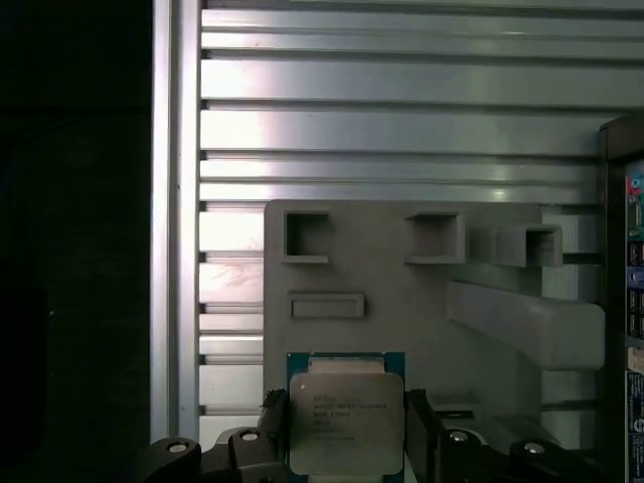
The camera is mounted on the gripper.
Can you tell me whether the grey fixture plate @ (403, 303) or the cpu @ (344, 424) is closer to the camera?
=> Looks like the cpu.
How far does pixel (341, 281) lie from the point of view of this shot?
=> Looks like 12.1 in.
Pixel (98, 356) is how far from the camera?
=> Approximately 43.8 in.
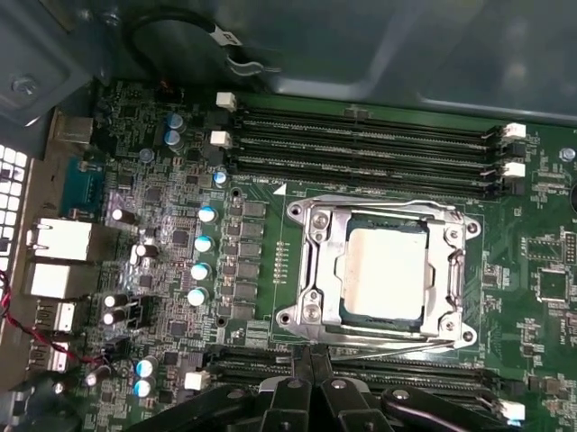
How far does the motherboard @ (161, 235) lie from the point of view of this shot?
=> Looks like 7.4 in.
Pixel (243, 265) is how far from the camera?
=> Approximately 7.1 in.
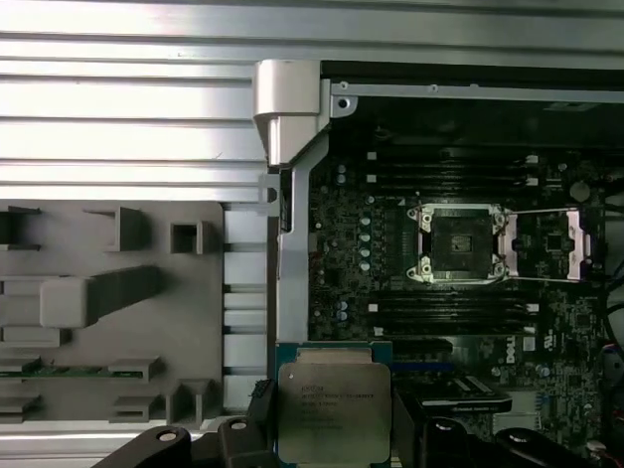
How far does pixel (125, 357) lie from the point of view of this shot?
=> Looks like 14.4 in.
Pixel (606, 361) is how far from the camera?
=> Approximately 14.8 in.
